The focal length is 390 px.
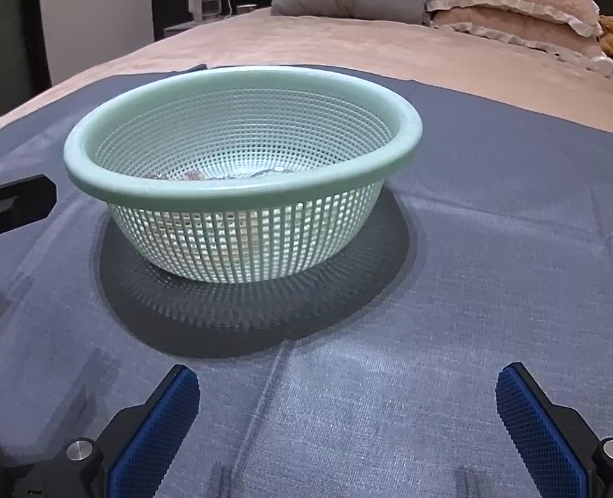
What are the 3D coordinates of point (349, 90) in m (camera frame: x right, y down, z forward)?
(0.027, -0.104, 0.243)

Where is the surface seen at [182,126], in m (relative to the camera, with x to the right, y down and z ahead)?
(-0.095, -0.093, 0.278)

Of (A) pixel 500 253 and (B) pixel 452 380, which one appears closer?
(B) pixel 452 380

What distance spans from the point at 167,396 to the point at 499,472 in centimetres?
12.3

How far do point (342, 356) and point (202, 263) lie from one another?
0.076 metres

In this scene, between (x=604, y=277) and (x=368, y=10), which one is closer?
(x=604, y=277)

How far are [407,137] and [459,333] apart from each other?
0.094m

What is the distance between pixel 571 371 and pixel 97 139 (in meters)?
0.280

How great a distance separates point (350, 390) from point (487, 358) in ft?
0.213

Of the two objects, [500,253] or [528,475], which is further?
[500,253]

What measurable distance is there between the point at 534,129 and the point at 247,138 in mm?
314

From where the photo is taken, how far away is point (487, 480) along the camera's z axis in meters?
0.118

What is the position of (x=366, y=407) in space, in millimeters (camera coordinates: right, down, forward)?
(24, 64, 148)

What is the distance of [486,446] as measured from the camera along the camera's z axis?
128 millimetres

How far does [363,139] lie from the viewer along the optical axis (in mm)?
239

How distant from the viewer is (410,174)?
0.288 m

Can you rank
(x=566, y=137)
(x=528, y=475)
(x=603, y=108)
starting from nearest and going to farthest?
(x=528, y=475) < (x=566, y=137) < (x=603, y=108)

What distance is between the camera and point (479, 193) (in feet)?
0.876

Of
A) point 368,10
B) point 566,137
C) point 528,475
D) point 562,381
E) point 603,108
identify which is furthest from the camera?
point 368,10

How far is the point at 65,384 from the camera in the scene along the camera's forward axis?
157mm

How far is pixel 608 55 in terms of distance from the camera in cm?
107.8

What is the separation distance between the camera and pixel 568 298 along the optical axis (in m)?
0.183

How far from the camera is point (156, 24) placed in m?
1.944
